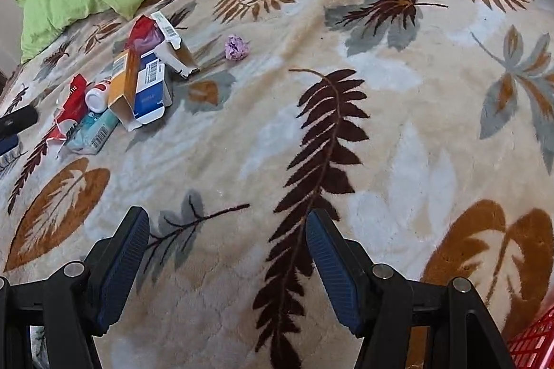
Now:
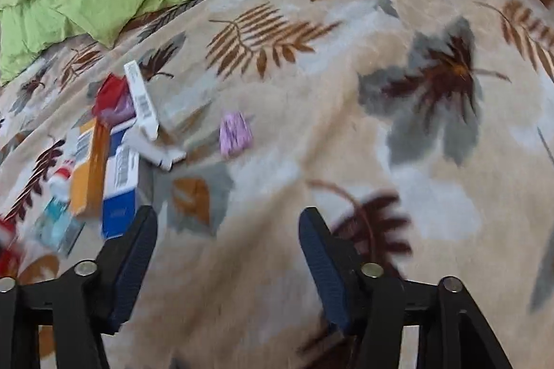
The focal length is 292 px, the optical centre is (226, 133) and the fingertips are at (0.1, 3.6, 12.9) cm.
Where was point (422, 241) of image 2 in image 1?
[373, 90]
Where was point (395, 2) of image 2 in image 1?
out of view
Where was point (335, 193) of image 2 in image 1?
[308, 72]
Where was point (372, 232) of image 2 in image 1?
[335, 88]
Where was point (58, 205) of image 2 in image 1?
[93, 116]
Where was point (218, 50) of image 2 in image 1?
[223, 8]
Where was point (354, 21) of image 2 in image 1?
out of view
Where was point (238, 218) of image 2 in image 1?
[238, 94]
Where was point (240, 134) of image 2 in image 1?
[239, 46]
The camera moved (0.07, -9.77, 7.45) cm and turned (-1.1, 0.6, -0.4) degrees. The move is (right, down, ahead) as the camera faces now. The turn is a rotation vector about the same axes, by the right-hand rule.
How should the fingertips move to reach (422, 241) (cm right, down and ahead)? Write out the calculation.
Same point in image 1: (373, 90)
Lens distortion: too large to triangulate
Depth ≈ 13.1 cm
Right of the camera ≈ 11.1 cm
Down from the camera ≈ 6.2 cm
From the fingertips = (right, down, depth) - fingertips = (11.1, 6.2, 13.1) - (0.1, 3.6, 12.9) = (11.0, 2.6, 0.2) cm
Between the fingers? no
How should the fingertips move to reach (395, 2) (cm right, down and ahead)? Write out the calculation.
Same point in image 1: out of view, so can't triangulate
Depth ≈ 24.0 cm
Right of the camera ≈ 17.3 cm
Down from the camera ≈ -13.4 cm
From the fingertips = (right, down, depth) - fingertips = (17.3, -13.4, 24.0) - (0.1, 3.6, 12.9) = (17.2, -17.0, 11.1) cm
Between the fingers? no
